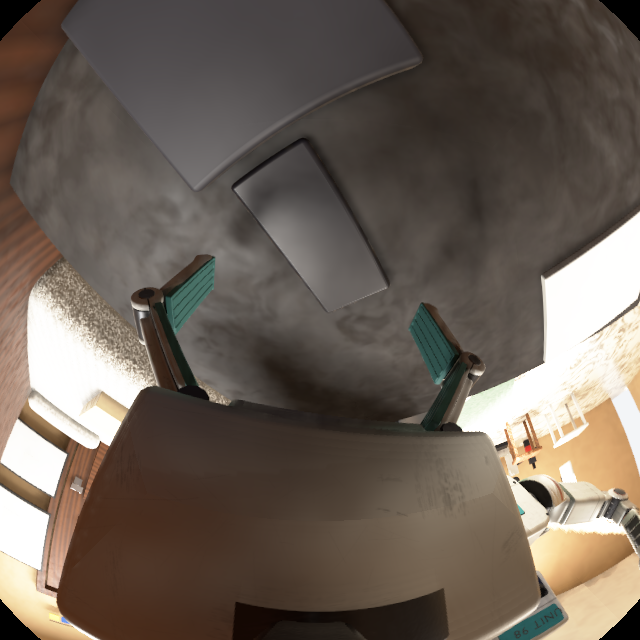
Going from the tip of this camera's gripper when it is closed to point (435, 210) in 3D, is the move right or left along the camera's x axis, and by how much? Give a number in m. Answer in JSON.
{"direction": "right", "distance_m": 0.083}

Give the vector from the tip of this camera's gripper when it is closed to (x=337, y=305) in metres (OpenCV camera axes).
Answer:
(0.015, 0.006, 0.039)

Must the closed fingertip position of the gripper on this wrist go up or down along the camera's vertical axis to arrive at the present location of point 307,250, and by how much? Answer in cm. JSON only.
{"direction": "up", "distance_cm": 3.1}

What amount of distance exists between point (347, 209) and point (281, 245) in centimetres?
5.3

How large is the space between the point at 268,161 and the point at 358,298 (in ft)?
0.406

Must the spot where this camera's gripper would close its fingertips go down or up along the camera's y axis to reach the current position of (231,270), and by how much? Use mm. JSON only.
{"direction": "up", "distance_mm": 22}

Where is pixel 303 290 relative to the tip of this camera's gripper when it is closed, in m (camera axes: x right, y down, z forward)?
(-0.013, -0.006, 0.039)

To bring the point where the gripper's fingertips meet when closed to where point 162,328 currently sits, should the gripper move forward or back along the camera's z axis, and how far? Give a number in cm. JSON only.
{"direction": "back", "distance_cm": 8.3}

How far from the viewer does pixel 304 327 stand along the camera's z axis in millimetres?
240

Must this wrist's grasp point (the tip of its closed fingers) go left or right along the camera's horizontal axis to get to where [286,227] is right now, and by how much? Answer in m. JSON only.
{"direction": "left", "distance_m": 0.022}

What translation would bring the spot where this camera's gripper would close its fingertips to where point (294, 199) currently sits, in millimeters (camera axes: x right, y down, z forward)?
(-15, -59, -20)

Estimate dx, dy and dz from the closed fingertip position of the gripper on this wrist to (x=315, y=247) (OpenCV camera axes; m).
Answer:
(-0.002, -0.033, 0.004)

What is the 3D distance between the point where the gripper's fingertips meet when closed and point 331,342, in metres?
0.092

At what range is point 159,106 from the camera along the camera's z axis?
9.1 centimetres

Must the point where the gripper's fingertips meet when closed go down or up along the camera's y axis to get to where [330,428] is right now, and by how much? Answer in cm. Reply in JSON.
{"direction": "down", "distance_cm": 4.2}

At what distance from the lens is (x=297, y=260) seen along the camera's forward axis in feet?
0.599

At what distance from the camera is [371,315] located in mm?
227

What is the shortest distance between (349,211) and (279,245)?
0.054 m

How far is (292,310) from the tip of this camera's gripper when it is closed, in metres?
0.060

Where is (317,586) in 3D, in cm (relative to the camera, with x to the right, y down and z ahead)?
(0.0, 4.1, 2.4)
